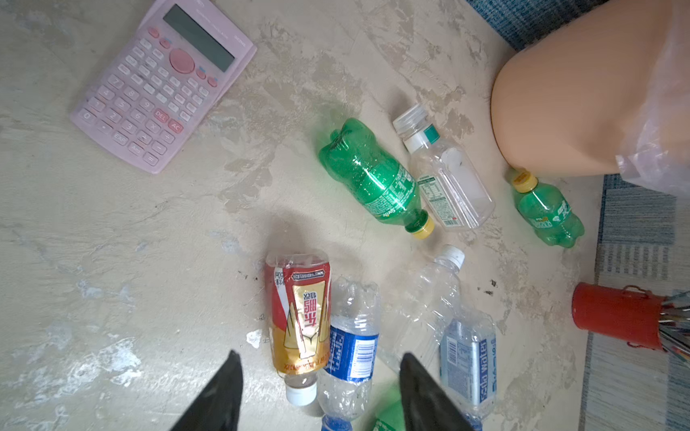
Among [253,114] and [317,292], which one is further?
[253,114]

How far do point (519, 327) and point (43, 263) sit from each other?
0.644 metres

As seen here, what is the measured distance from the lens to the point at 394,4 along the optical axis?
37.4 cm

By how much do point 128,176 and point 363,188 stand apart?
216 mm

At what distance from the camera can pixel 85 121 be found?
0.631 ft

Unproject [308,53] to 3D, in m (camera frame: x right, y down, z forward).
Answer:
(-0.043, -0.174, 0.306)

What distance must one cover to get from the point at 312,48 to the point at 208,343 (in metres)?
0.314

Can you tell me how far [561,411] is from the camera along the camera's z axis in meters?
0.579

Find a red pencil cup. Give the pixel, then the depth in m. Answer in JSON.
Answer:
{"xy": [614, 314], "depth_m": 0.556}

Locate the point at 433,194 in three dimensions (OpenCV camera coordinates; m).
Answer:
(0.112, -0.026, 0.362)

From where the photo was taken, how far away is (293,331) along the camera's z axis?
0.765 feet

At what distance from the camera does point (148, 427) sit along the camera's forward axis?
220 mm

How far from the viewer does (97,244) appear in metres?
0.204

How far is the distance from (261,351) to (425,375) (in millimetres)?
235

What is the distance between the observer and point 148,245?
0.222 metres

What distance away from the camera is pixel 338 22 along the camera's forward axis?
327 millimetres

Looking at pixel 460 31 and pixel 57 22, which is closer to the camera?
pixel 57 22

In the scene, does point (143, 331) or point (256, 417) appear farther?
point (256, 417)

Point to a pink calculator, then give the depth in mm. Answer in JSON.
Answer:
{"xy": [164, 75], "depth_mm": 217}
